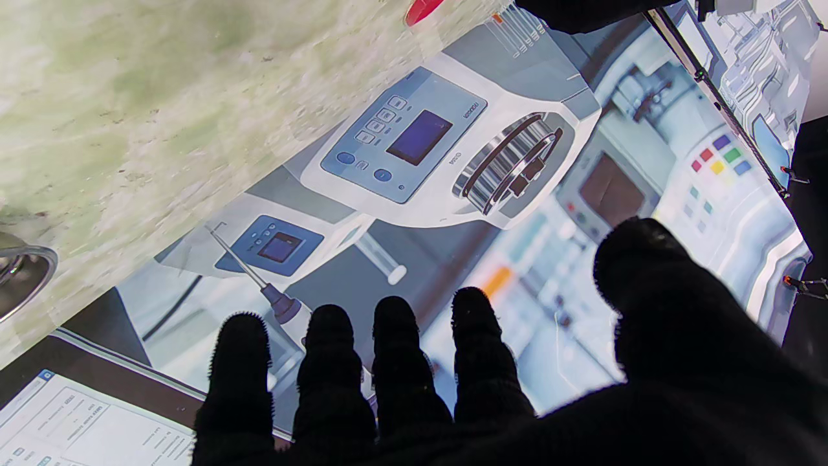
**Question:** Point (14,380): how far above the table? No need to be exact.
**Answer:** 0 in.

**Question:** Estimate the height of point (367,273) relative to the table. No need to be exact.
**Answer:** 8 in.

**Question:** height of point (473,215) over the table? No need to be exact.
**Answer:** 11 in.

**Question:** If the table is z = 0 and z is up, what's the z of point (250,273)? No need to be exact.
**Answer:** 3 in.

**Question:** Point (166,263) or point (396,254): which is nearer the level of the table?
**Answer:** Point (166,263).

